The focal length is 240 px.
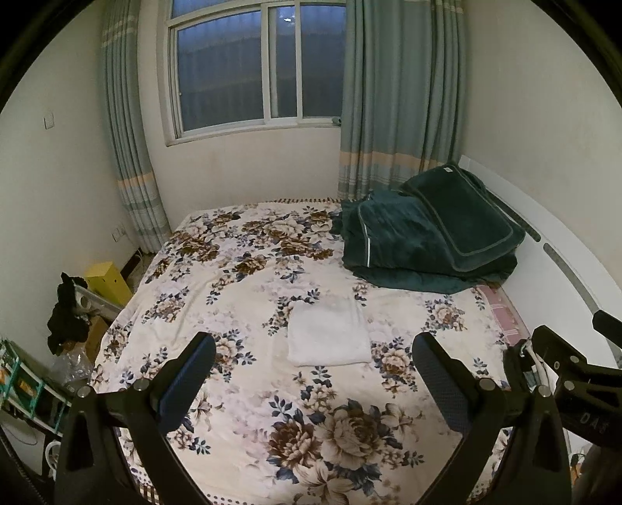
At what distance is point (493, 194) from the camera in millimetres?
1105

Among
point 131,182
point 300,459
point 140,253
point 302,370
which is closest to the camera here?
point 300,459

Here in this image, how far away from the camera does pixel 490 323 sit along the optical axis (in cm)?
79.5

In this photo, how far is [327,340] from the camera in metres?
0.781

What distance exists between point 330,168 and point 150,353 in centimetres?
162.4

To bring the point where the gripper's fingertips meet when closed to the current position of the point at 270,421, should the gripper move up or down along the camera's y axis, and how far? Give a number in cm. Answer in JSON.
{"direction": "down", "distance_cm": 41.0}

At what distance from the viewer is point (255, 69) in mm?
1287

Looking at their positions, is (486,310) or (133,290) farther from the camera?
(133,290)

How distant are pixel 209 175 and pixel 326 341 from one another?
5.217 feet

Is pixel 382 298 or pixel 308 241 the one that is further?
pixel 308 241

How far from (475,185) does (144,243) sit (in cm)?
263.8

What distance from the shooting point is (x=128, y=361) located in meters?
0.641

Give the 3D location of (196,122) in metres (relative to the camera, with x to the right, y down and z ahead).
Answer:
(-0.940, -1.131, 1.496)

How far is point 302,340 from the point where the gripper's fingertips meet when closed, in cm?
69.0

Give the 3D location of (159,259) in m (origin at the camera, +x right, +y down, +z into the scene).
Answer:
(-0.857, -0.021, 1.119)

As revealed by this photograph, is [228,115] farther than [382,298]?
Yes

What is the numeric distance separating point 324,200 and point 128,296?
5.463ft

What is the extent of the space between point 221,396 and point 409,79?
1.980m

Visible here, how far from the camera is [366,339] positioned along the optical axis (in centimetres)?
78.0

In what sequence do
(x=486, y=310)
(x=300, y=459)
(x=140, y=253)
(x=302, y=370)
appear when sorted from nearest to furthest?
(x=300, y=459), (x=302, y=370), (x=486, y=310), (x=140, y=253)

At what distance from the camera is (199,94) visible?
1352mm

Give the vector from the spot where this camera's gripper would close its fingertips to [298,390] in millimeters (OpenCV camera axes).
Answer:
(-46, 344, 508)

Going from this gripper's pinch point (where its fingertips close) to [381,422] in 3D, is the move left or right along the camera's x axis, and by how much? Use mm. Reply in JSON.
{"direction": "right", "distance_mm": 192}

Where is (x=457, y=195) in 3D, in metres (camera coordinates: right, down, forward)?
(0.718, -0.340, 1.002)

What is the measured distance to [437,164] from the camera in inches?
59.10

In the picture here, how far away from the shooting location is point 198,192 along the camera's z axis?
1.767m

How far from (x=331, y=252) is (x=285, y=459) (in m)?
0.894
